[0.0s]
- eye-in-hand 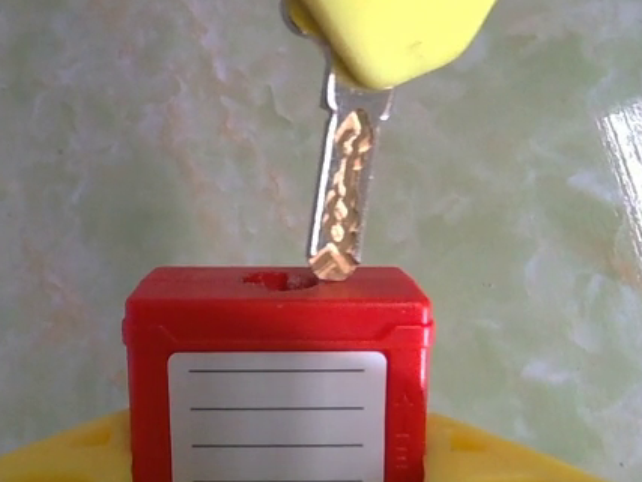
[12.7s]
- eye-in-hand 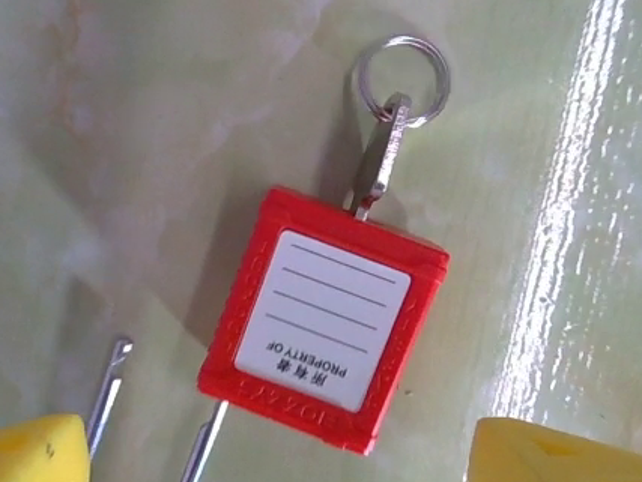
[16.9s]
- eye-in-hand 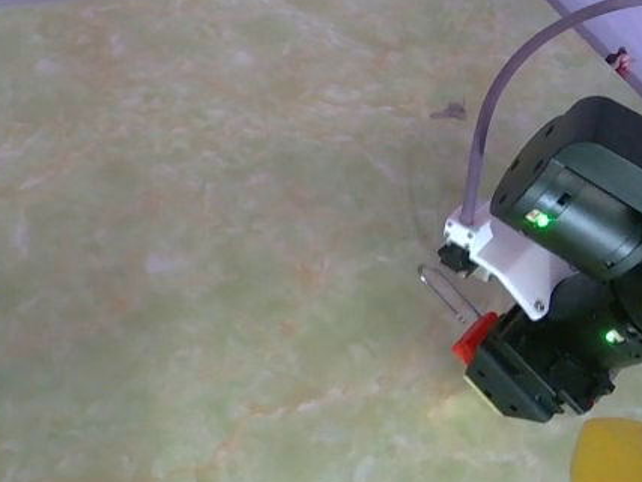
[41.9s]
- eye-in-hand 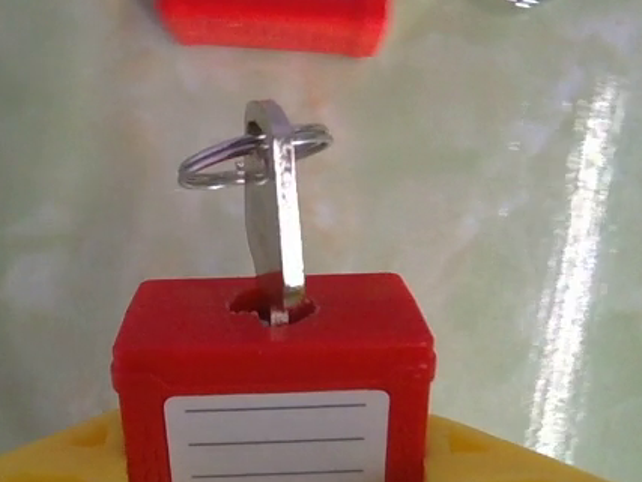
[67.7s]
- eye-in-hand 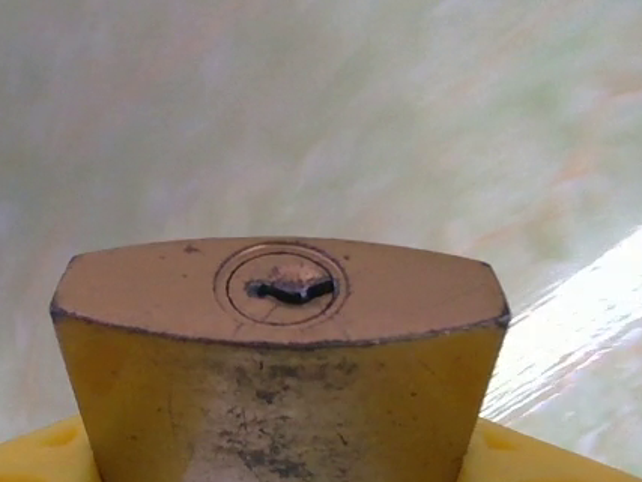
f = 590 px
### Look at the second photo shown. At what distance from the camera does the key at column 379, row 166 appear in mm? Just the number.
136

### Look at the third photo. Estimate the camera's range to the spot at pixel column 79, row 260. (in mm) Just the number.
414

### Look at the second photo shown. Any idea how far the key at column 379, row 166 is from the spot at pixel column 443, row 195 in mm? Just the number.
16

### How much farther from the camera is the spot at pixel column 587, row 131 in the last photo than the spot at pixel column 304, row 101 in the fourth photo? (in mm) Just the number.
72

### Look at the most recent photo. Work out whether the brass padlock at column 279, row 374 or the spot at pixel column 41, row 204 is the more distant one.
spot at pixel column 41, row 204

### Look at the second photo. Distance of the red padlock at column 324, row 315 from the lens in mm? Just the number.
120

